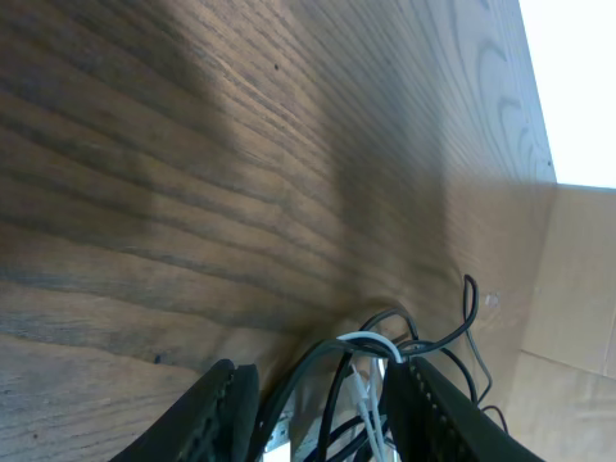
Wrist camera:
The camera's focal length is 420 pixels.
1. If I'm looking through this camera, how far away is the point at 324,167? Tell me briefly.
Looking through the camera, the point at 324,167 is about 19 cm away.
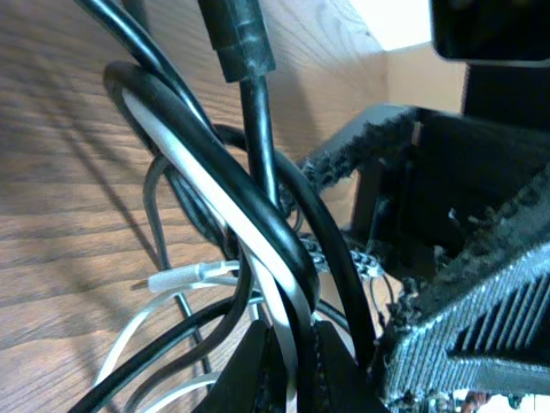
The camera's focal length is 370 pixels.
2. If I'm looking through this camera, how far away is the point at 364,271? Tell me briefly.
Looking through the camera, the point at 364,271 is about 14 cm away.
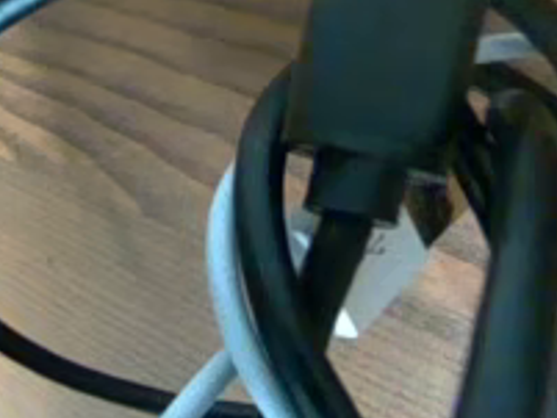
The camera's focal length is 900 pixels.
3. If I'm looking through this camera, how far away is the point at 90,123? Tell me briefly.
Looking through the camera, the point at 90,123 is about 26 cm away.
